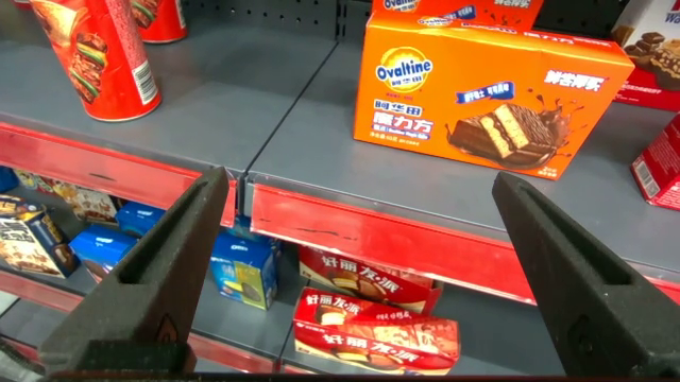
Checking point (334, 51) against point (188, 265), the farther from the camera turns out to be point (334, 51).
